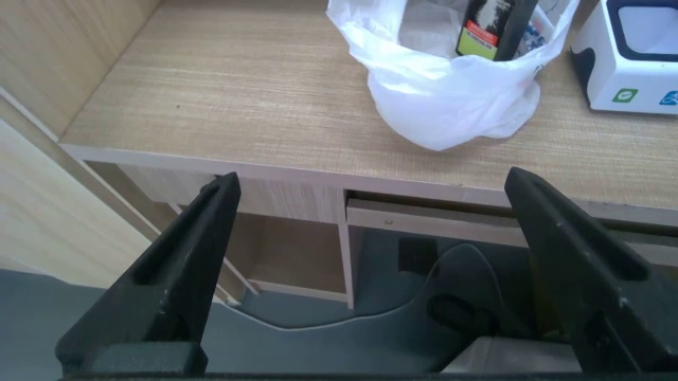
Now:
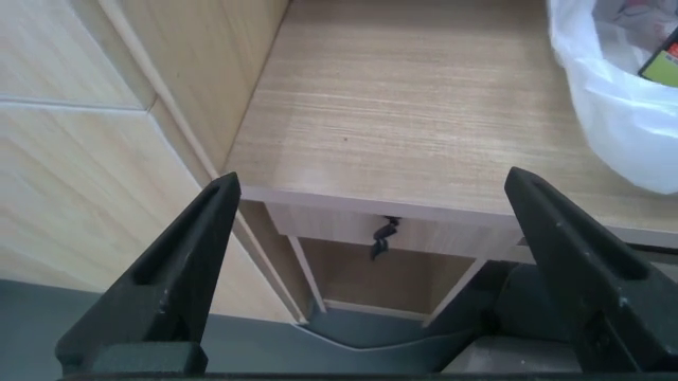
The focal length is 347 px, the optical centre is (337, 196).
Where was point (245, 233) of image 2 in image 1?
[115, 198]
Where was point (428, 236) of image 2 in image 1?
[268, 198]
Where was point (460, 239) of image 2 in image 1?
[296, 201]
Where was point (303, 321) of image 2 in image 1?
[233, 301]
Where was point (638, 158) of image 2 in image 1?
[399, 115]
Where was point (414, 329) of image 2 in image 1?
[340, 309]
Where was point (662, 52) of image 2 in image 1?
[464, 28]
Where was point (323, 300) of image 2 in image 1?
[248, 280]
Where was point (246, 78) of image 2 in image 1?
[98, 54]
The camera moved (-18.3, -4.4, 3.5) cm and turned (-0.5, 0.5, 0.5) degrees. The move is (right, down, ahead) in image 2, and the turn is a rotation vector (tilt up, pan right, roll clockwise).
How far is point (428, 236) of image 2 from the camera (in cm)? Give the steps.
In image 1: (268, 198)
Lens distortion: small
With the camera's turn undone = (268, 198) rotated by (0.5, -0.5, -0.5) degrees = (265, 196)
Shift in x = 265 - 428 = -163 px
Pixels from centre = 265 - 337 = -72 px
Depth = (focal length · move right - pixels from centre · move ahead) / shift = (347 · (-18.3) - (-72) · 3.5) / (-163) = (-6350.1 - (-252)) / (-163) = -6098.1 / (-163) = 37.4 cm
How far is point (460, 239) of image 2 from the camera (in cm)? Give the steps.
In image 1: (296, 201)
Lens distortion: small
With the camera's turn undone = (296, 201) rotated by (0.5, -0.5, -0.5) degrees = (293, 198)
Shift in x = 293 - 460 = -167 px
Pixels from centre = 293 - 337 = -44 px
Depth = (focal length · move right - pixels from centre · move ahead) / shift = (347 · (-18.3) - (-44) · 3.5) / (-167) = (-6350.1 - (-154)) / (-167) = -6196.1 / (-167) = 37.1 cm
